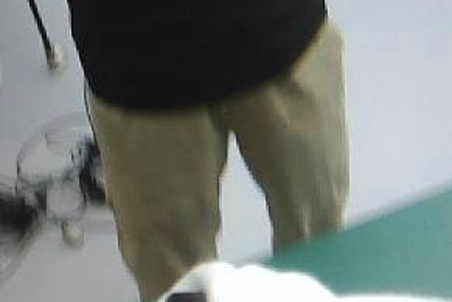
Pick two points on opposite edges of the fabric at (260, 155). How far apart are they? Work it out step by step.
Real size ≈ 35.1 cm
Edges: (111, 202), (344, 130)
Size in the image = sqrt((344 - 111)^2 + (202 - 130)^2) = 244 px
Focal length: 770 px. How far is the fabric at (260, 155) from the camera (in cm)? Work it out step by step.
Depth = focal length * real size / size in the image = 770 * 35.1 / 244 = 110.8 cm
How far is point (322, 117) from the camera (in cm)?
105.7
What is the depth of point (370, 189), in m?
1.932
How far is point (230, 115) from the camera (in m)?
1.044
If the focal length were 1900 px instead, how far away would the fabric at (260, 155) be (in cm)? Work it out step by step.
Depth = focal length * real size / size in the image = 1900 * 35.1 / 244 = 273.3 cm
